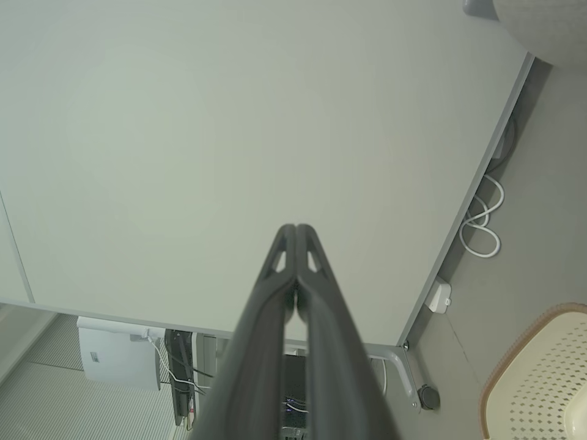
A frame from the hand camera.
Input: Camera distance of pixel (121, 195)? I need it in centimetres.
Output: 73.2 cm
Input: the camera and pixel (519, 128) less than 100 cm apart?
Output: Yes
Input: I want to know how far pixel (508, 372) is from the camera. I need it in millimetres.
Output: 443 mm
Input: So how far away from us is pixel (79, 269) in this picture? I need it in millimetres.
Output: 851 mm
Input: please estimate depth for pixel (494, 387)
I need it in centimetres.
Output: 45.8 cm
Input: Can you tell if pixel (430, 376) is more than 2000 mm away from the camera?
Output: No
